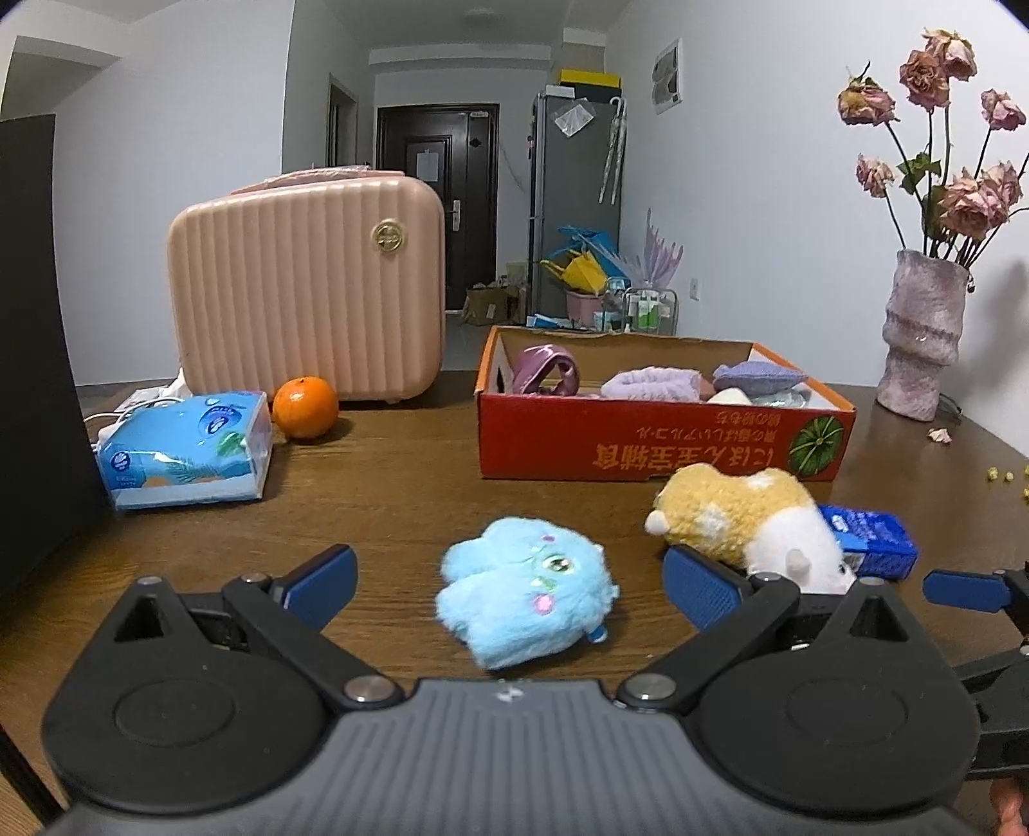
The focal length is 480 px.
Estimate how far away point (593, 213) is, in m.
2.786
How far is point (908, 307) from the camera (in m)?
0.488
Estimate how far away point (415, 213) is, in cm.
41.1
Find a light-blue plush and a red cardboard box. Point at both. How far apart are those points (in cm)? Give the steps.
Light-blue plush: pixel (530, 588), depth: about 21.4 cm
Red cardboard box: pixel (530, 436), depth: about 35.3 cm
Difference across the image: about 6.8 cm
Depth difference = 35.3 - 21.4 = 13.9 cm
Distance = sqrt(difference across the image^2 + depth difference^2) = sqrt(6.8^2 + 13.9^2) = 15.5 cm
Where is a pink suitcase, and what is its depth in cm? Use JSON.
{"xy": [298, 274], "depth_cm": 42.1}
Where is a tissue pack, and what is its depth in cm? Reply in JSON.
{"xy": [205, 448], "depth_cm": 30.0}
